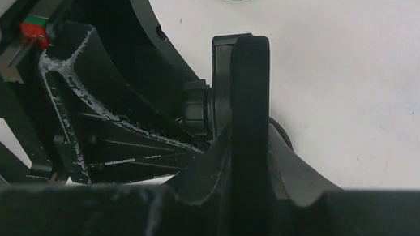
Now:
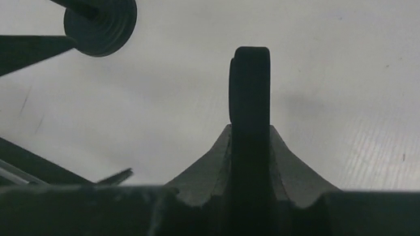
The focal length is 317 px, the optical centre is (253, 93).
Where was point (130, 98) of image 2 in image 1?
hidden
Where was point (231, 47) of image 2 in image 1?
[284, 114]
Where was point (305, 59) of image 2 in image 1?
[365, 147]
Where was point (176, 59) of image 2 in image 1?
hidden
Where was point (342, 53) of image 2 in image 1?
[408, 151]
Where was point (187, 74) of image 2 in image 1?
hidden
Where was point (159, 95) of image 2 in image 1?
hidden
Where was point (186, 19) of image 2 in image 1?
hidden
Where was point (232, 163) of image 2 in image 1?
on the gripper
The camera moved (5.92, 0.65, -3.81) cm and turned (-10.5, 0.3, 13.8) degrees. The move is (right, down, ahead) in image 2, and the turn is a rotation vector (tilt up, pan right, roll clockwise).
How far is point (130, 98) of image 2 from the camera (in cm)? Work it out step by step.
Same point in image 1: hidden, so can't triangulate
Estimated depth ≈ 42.9 cm
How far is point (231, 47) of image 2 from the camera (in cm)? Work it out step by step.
Same point in image 1: (284, 114)
Lens distortion: small
Without the rotation = (284, 114) rotated by (10.5, -0.3, -13.8) degrees = (280, 48)
Parallax in x = 280 − 231 = 49 px
Pixels from centre = 280 − 253 = 27 px
Depth = (focal length × move right − pixels from centre × move ahead) ÷ parallax = (317 × 5.92 − 27 × (-3.81)) ÷ 49 = (1876.64 − (-102.87)) ÷ 49 = 1979.51 ÷ 49 = 40.4 cm
